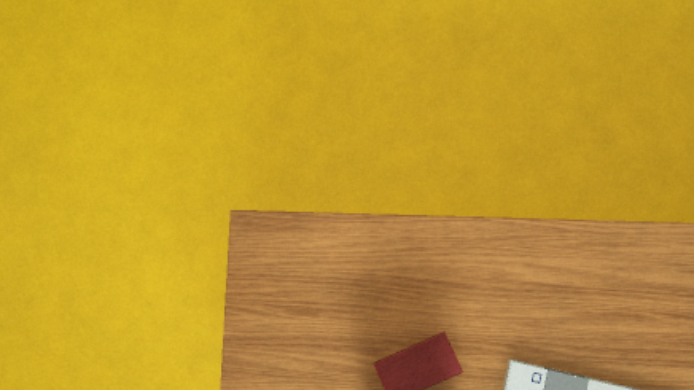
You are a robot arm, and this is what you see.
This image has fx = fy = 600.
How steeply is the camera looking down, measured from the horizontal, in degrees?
roughly 81°
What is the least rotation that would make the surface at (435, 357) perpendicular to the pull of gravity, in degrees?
roughly 0°
